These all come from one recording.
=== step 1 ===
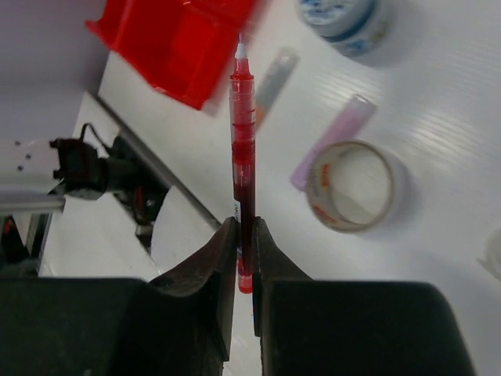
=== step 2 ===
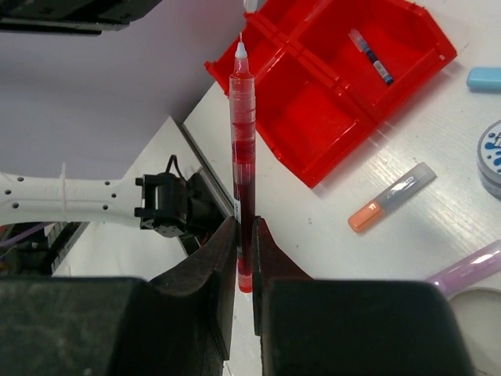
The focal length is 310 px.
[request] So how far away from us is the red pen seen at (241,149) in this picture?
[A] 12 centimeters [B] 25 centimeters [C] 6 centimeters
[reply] A
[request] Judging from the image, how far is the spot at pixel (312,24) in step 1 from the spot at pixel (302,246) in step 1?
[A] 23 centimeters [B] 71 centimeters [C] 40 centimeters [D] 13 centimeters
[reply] A
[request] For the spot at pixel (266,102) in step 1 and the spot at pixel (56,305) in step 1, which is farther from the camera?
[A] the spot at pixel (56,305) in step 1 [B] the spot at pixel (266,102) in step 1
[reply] B
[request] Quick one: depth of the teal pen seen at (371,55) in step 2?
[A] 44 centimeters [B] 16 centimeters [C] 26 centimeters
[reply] A
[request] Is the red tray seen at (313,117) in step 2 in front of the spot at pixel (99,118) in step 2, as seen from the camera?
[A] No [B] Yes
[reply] B
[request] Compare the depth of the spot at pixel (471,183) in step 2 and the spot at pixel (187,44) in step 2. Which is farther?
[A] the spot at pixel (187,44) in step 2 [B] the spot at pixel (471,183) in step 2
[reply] A
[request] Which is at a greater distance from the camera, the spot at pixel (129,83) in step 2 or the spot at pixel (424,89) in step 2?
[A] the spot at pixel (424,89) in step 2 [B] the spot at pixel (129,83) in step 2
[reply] B
